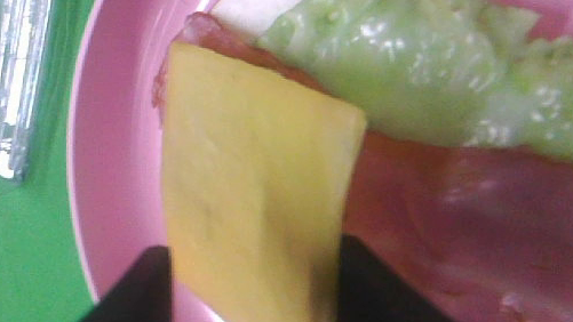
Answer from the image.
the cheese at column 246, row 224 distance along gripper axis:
23 mm.
